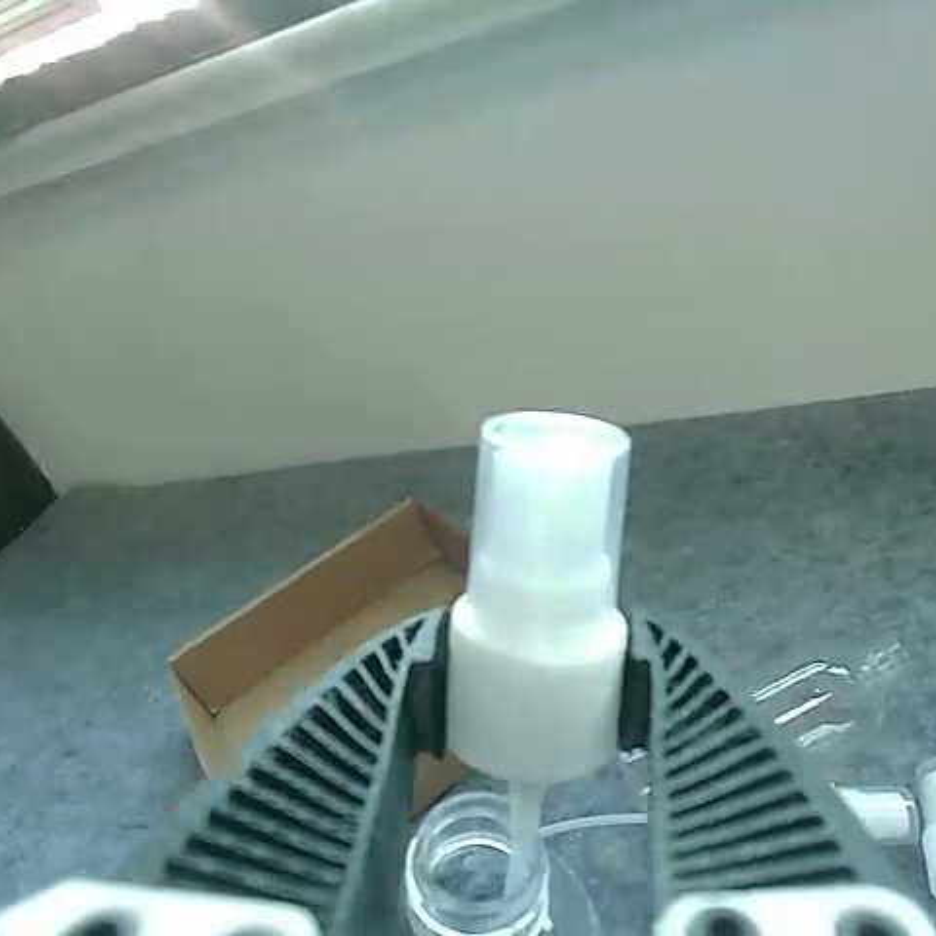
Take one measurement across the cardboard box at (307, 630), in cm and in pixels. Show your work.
Physical size ≈ 15.8 cm
Endpoints: (189, 725), (447, 521)
Size in the image = √((447 - 189)² + (725 - 521)²) = 329 px
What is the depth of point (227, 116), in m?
0.490
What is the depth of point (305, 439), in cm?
64.5
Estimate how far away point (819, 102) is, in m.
0.404
